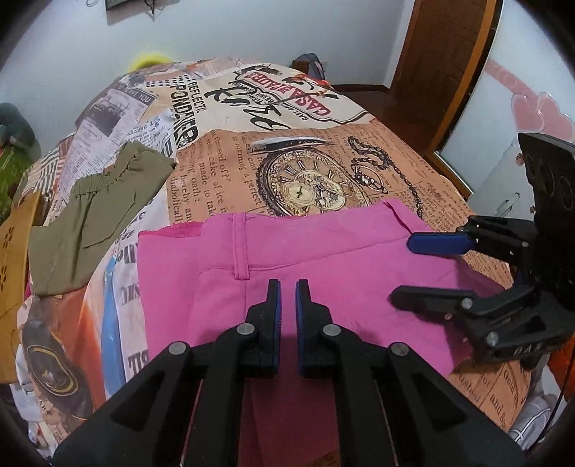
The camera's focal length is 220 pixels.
> From this vantage point, how far off is the spot at pixel (110, 278), in cm? Round it.
15 centimeters
> Relative to the camera, is the spot at pixel (215, 82) nearer than the spot at pixel (368, 178)? Yes or no?
No
> Say whether the spot at pixel (197, 299) sits closer to the lens than the spot at pixel (330, 132) does. Yes or no?
Yes
> Give me the depth of the spot at pixel (355, 258). I need it in cm. Round it.
15 centimeters
> From where this photo was taken, how far away is the spot at pixel (276, 174), in cm? Round it.
24 centimeters
> I want to know how far the spot at pixel (110, 278) is from the spot at pixel (355, 258). I need it in cm. Round it.
21 centimeters
